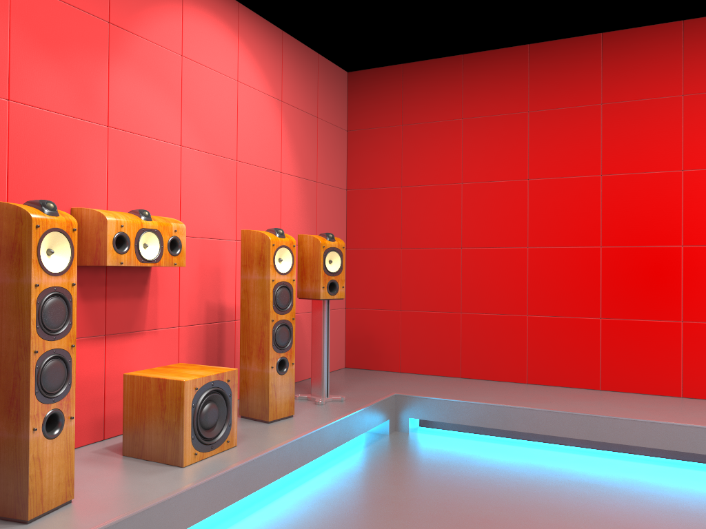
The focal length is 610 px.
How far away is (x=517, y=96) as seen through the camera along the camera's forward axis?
4.53 metres

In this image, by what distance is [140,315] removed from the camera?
10.2ft

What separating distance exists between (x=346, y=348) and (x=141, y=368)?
227 centimetres

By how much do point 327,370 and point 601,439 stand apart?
1650 mm

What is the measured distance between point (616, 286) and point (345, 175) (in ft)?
7.48

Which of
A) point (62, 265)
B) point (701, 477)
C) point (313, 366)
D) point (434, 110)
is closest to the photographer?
point (62, 265)

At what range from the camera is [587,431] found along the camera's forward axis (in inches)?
139

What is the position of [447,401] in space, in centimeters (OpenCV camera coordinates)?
(60, 88, 392)

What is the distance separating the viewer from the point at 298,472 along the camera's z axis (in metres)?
3.22

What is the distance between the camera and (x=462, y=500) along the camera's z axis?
2856mm

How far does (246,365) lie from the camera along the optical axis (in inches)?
132

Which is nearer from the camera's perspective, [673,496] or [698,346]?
[673,496]

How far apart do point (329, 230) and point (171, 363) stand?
1.95m

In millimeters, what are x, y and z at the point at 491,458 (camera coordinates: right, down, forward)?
(796, 1112, 3503)

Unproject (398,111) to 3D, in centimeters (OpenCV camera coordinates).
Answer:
(37, -124, 496)

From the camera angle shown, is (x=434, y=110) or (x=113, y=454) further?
(x=434, y=110)

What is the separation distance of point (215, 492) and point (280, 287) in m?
1.20

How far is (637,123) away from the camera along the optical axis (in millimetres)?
4167

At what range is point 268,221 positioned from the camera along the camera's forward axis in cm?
413

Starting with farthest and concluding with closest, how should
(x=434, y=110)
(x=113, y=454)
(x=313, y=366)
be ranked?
(x=434, y=110) > (x=313, y=366) > (x=113, y=454)

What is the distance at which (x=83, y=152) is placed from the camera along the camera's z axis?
2.80m

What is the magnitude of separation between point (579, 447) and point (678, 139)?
2120mm

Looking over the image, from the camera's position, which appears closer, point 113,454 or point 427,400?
point 113,454
